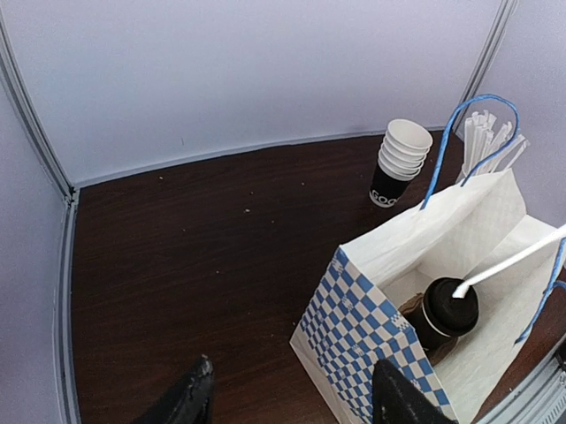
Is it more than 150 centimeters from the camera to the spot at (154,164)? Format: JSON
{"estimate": false}
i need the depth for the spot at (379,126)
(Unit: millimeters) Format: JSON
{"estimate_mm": 815}
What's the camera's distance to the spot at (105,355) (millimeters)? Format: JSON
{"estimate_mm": 367}
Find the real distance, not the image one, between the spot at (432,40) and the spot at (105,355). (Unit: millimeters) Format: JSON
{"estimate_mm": 981}
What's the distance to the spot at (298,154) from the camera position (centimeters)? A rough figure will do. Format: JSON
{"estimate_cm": 70}
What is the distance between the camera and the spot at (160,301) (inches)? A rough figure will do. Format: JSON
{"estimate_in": 17}
